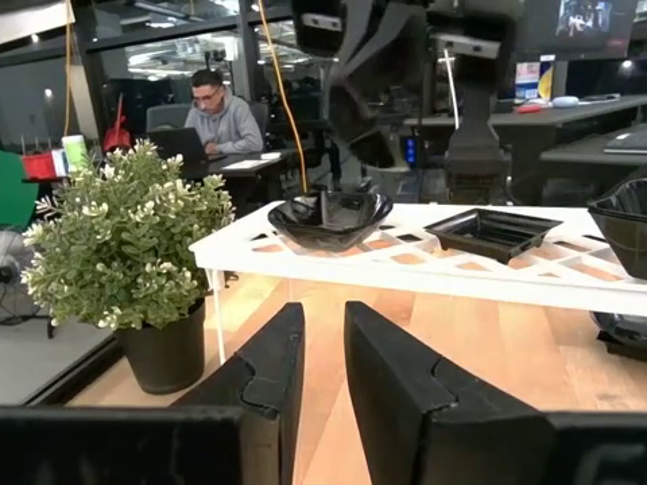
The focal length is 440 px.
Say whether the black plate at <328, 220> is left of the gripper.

no

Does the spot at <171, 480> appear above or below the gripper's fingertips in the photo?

below

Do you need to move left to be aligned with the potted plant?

yes

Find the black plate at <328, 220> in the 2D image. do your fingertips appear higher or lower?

lower

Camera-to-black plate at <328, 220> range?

~11.9 inches

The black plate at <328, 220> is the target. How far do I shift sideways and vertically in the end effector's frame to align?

right 0.7 inches / down 1.2 inches

